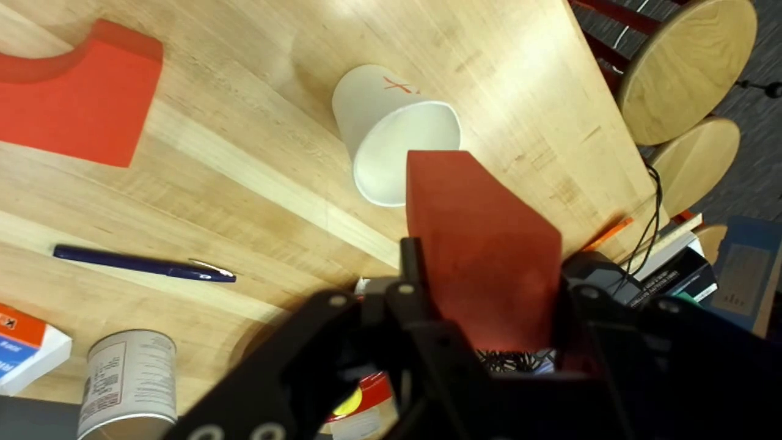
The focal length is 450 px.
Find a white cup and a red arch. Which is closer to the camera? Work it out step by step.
White cup: pixel (366, 113), depth: about 28.4 cm
Red arch: pixel (79, 110), depth: about 25.2 cm
Depths: 25.2 < 28.4
Closer: red arch
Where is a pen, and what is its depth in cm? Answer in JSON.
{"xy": [143, 263], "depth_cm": 37.0}
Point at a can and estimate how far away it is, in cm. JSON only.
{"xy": [131, 373], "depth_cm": 39.3}
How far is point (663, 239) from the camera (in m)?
0.681
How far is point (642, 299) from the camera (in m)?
0.700
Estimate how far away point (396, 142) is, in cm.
28.9
